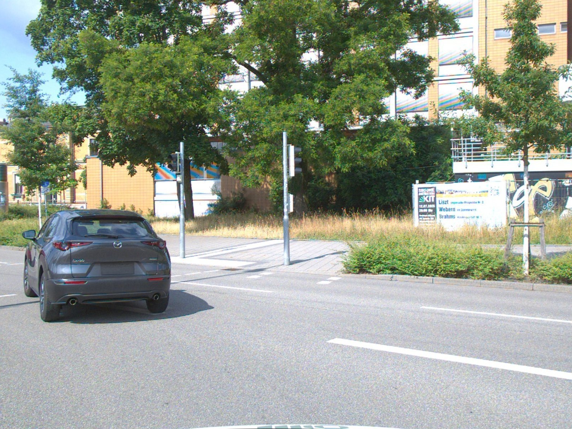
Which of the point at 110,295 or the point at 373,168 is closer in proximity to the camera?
the point at 110,295

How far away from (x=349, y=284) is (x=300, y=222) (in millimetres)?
15727

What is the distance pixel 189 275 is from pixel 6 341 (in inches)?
277

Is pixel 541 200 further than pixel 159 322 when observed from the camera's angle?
Yes

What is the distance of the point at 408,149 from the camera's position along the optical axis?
1003 inches

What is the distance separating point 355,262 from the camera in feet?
45.4

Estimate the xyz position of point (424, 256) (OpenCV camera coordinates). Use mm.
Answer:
(3078, 883, 12959)

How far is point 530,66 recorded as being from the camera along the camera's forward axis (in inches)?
473

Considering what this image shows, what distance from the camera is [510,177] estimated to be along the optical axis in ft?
72.3

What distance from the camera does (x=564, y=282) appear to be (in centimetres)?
1151

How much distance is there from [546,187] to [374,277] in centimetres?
1139

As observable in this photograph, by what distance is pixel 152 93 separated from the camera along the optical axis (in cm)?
2297

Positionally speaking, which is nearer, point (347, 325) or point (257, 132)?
point (347, 325)

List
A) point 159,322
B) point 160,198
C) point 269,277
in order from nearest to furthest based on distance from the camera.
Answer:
point 159,322 < point 269,277 < point 160,198

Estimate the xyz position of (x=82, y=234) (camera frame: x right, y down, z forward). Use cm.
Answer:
(-263, 24, 741)

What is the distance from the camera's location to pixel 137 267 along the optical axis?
7664mm

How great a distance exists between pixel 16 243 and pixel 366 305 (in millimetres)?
18373

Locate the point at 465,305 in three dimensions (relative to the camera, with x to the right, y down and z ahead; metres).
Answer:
(2.92, 1.41, 9.49)

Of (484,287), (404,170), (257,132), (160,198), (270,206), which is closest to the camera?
(484,287)

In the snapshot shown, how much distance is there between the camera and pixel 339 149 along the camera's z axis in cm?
2463

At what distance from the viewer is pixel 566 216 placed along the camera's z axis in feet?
65.5

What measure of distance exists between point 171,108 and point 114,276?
16.6 metres

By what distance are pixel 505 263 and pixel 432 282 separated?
151 centimetres
